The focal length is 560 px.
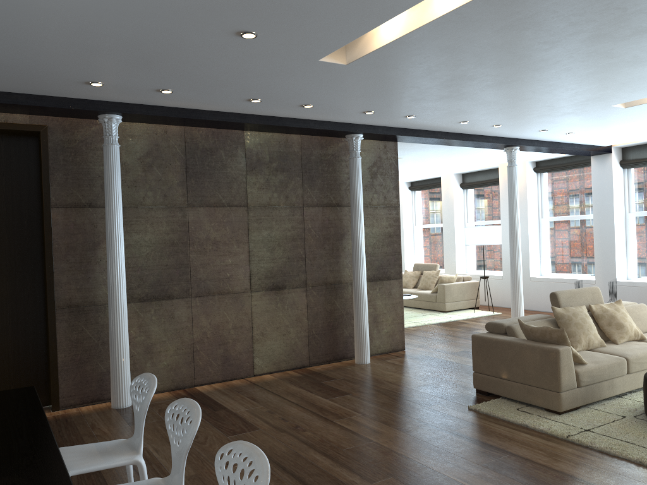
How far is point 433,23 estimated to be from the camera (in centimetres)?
373

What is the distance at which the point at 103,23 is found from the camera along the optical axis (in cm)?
351

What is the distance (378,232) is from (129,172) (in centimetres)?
331

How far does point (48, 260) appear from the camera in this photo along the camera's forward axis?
18.0 ft

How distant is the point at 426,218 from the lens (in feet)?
47.1

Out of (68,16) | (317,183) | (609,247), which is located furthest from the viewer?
(609,247)

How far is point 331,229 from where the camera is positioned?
7192mm

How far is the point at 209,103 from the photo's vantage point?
561 cm

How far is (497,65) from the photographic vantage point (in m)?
4.73

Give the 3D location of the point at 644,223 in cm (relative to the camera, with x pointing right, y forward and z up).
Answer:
(549, 960, 33)

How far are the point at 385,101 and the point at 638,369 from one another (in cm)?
360

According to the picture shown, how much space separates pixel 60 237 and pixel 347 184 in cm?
348

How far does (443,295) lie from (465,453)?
7.34 meters

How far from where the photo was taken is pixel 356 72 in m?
4.75

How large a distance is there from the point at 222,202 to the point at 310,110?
1.46 metres

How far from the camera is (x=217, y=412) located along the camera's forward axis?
5266mm

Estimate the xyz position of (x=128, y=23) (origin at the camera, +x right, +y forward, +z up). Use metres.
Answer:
(-1.23, 3.53, 1.38)

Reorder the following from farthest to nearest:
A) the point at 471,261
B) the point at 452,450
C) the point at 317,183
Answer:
the point at 471,261 → the point at 317,183 → the point at 452,450

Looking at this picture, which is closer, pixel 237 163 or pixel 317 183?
pixel 237 163

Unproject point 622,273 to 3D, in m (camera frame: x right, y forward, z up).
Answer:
(5.23, 9.80, -0.55)

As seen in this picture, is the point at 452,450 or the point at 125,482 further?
the point at 452,450

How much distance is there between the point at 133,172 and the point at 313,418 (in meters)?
3.14

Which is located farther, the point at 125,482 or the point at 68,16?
the point at 125,482
